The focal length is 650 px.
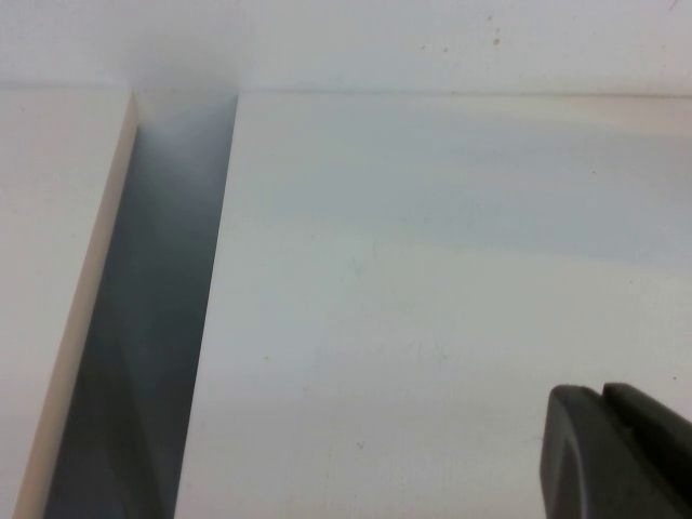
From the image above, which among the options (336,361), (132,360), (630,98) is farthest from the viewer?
(132,360)

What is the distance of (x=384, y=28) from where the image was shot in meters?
0.535

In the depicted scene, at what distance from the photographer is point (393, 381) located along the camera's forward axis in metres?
0.334

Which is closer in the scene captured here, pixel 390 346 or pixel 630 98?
pixel 390 346

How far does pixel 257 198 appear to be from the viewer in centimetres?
45.3

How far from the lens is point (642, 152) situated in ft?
1.652

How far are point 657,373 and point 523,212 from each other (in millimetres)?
145

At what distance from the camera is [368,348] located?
1.148ft

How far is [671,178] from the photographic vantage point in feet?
1.562

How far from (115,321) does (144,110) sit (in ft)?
0.890

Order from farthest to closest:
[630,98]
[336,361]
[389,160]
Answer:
[630,98] → [389,160] → [336,361]

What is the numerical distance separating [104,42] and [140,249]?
0.712 feet

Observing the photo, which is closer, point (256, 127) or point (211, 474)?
point (211, 474)

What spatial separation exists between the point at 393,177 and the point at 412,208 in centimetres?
4.0

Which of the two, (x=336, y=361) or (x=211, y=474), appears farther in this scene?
(x=336, y=361)

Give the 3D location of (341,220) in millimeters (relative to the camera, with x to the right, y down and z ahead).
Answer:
(-1, -32, 436)

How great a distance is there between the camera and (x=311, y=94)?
57.1 cm

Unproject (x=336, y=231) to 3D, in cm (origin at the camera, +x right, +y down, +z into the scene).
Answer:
(-0.3, -2.4, 42.6)

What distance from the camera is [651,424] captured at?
0.310ft

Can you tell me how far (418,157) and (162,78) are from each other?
0.774 ft

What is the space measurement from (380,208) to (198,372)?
0.177 metres

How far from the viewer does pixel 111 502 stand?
74.3 cm

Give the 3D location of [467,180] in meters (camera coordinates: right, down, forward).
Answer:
(0.091, -0.064, 0.473)
